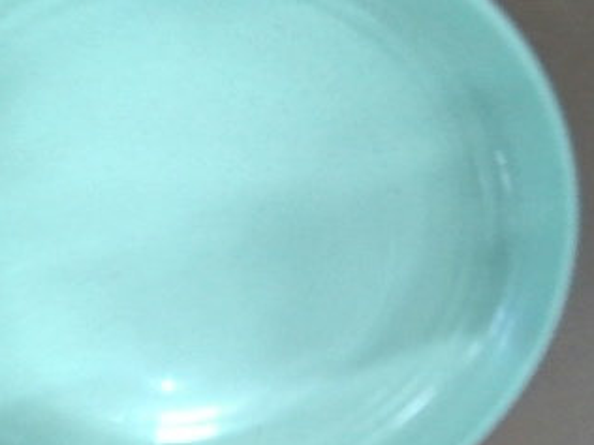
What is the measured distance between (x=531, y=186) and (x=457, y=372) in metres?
0.064

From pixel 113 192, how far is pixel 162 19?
47 millimetres

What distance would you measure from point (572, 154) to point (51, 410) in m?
0.172

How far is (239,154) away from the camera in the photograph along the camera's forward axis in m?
0.193

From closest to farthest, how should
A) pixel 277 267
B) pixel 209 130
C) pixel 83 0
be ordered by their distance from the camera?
pixel 83 0 → pixel 209 130 → pixel 277 267

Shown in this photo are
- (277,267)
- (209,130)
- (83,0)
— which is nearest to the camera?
(83,0)

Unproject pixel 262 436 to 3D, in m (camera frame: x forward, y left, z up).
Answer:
(0.237, 0.012, -0.071)

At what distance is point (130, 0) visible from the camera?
0.169 meters

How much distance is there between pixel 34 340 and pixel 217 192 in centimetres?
7.0

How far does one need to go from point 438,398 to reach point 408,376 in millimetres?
12

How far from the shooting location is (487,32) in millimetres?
173

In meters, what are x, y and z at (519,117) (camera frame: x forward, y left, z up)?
(0.187, -0.054, 0.026)

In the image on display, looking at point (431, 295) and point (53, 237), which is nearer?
point (53, 237)

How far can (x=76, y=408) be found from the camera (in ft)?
0.717

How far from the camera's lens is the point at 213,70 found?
18.1 centimetres

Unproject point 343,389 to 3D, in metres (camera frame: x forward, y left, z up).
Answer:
(0.235, -0.015, -0.054)

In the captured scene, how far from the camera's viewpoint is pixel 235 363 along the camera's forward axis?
0.735 feet

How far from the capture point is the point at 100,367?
214 millimetres

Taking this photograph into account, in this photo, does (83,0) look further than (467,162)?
No

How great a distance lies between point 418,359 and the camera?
23.0cm

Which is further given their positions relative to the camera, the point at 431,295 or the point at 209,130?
the point at 431,295

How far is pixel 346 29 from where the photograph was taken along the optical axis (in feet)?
0.594
